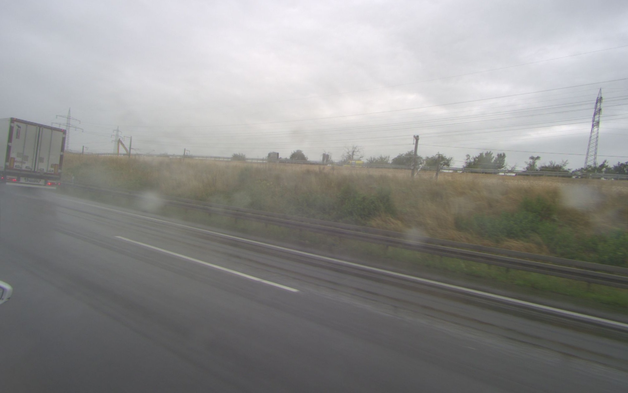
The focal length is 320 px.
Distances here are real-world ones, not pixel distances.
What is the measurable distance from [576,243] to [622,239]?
1.30 meters

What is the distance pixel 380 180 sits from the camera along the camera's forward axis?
67.4ft

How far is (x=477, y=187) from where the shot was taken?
58.3 feet

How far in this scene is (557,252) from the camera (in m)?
12.2

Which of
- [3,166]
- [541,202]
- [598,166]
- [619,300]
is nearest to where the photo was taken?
[619,300]

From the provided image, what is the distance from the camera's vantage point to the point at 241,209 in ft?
53.3

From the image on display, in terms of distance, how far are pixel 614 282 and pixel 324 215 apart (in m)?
11.5

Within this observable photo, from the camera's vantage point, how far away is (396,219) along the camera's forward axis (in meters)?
16.2

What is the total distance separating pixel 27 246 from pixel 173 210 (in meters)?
7.96

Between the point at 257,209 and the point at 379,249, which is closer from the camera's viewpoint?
the point at 379,249

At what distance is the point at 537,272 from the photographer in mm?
9573

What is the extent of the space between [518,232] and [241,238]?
10898mm

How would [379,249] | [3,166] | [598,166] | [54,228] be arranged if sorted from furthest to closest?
[598,166] > [54,228] > [3,166] > [379,249]

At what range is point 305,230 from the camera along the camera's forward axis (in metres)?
14.2

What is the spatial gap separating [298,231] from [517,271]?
27.4 feet

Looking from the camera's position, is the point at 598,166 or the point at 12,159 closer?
the point at 12,159

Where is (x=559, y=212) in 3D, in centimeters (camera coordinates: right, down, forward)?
(1083, 32, 1431)

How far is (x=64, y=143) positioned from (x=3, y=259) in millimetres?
6853

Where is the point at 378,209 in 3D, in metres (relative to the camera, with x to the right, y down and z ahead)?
(3.24, 0.20, 16.62)

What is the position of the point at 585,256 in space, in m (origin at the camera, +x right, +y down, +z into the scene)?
(9.51, 1.72, 11.35)

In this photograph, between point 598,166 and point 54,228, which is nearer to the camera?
point 54,228

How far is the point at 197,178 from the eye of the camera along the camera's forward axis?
2611 cm

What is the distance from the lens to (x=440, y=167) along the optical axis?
6667 cm
